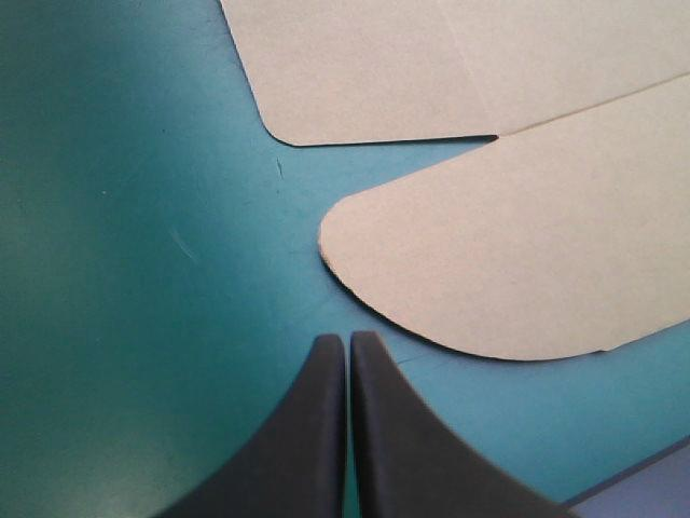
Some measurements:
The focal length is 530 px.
Quick one: depth of the point at (218, 363)?
8.5 in.
Quick one: depth of the point at (107, 35)?
10.7 in.
Quick one: depth of the point at (63, 414)?
8.3 in.
Quick one: depth of the point at (189, 412)?
8.2 in.
Quick one: depth of the point at (573, 474)?
7.8 in.
Quick one: depth of the point at (403, 239)?
9.0 in.
how far away is the point at (328, 500) from the camera in this shot
2.4 in.
